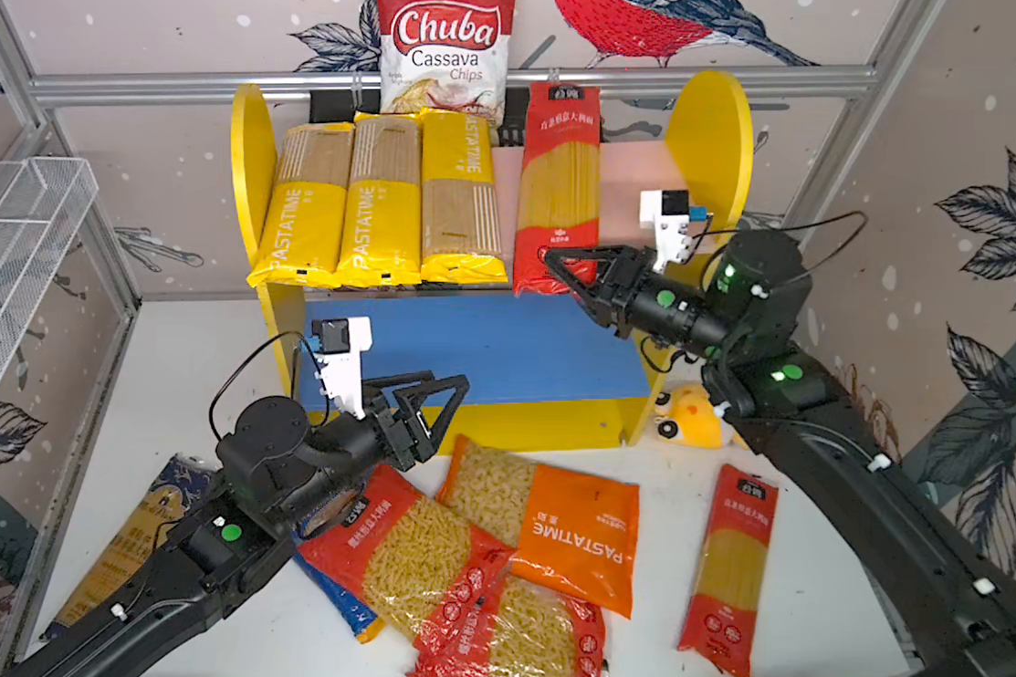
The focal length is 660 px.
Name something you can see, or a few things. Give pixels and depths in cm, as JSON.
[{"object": "white wire mesh basket", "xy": [18, 248], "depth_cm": 87.0}]
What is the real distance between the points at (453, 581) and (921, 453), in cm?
65.0
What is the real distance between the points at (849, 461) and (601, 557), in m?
0.444
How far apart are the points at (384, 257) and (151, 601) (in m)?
0.370
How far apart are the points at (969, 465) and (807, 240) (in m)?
0.474
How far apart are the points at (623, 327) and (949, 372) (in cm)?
49.4
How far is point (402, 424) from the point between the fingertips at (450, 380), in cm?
9.4
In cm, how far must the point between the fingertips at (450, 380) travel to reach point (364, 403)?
10.1
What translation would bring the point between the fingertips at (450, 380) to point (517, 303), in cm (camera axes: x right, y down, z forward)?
6.7, -7.6, 1.3
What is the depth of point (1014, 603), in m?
0.419
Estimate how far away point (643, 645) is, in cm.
82.8
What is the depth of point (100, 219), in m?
1.137
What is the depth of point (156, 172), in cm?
108.3
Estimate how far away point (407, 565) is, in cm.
83.4
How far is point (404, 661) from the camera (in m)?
0.819
